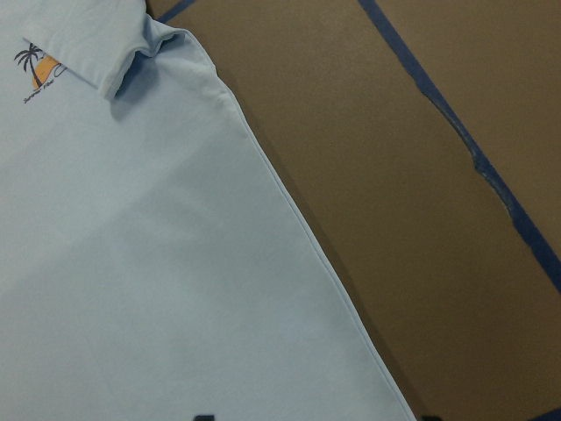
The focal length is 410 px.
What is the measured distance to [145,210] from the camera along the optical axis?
329mm

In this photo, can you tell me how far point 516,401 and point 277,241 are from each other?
17.1 cm

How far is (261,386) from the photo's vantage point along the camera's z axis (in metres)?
0.272

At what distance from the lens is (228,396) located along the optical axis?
27.8cm

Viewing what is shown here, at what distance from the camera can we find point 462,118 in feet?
0.875

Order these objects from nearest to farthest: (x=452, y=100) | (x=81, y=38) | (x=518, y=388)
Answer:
(x=518, y=388), (x=452, y=100), (x=81, y=38)

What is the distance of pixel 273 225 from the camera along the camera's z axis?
292mm

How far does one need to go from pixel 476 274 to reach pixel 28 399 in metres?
0.354

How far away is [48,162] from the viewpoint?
374 millimetres

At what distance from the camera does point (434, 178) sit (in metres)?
0.265

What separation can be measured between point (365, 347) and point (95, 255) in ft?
0.743

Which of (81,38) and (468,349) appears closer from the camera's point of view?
(468,349)

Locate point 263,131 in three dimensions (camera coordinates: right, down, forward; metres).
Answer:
(-0.014, -0.060, 0.312)

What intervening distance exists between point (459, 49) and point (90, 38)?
33.1 centimetres

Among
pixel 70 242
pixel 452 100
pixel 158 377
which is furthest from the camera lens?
pixel 70 242

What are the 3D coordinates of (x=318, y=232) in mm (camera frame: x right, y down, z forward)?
(26, 17, 282)

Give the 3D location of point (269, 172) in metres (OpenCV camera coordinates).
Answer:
(-0.009, -0.027, 0.302)

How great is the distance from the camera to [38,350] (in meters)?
0.335

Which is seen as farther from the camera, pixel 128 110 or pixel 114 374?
pixel 128 110

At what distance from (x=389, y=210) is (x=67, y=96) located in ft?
1.040

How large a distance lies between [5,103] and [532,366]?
1.643 feet

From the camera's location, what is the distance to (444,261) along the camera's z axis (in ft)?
0.829

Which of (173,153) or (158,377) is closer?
(158,377)
